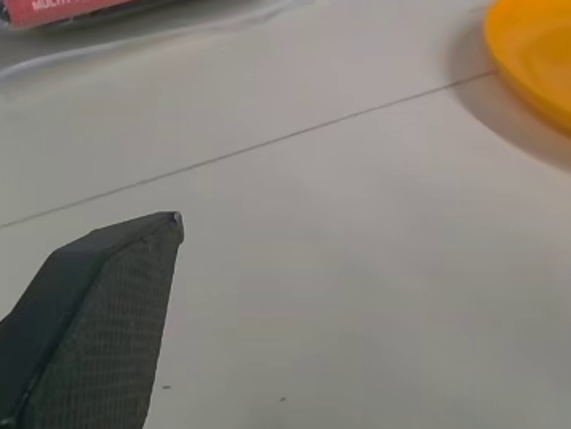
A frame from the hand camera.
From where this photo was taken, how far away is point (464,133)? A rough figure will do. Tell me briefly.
280 millimetres or so.

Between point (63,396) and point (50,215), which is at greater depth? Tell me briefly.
Point (50,215).

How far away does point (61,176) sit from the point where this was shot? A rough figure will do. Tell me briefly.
I'd estimate 265 millimetres.

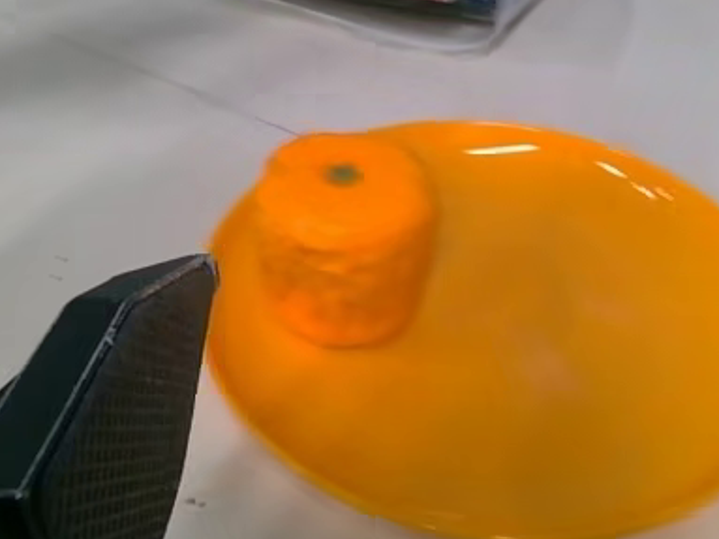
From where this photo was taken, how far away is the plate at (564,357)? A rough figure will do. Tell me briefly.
250 millimetres or so.

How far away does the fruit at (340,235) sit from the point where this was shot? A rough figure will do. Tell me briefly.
I'd estimate 222 millimetres.

